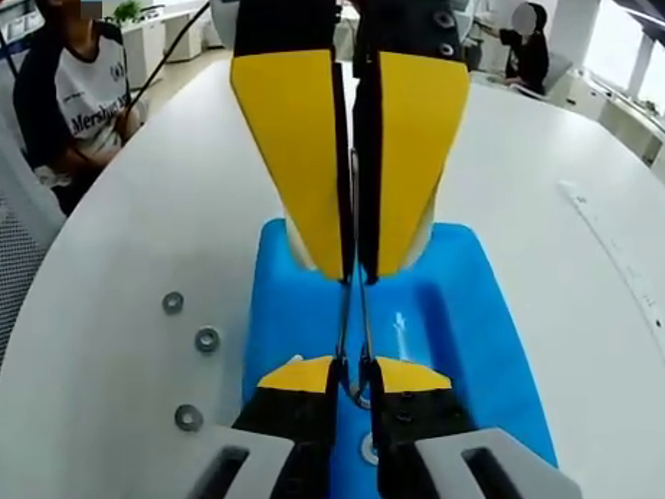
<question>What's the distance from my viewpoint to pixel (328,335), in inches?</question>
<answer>7 inches</answer>
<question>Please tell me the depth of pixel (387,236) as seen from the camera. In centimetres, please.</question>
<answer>6 centimetres</answer>
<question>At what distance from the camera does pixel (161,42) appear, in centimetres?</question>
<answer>247 centimetres</answer>
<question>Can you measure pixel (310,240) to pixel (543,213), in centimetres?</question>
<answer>32 centimetres</answer>
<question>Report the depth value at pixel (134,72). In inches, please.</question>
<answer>90 inches</answer>
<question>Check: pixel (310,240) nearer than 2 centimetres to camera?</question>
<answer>no</answer>
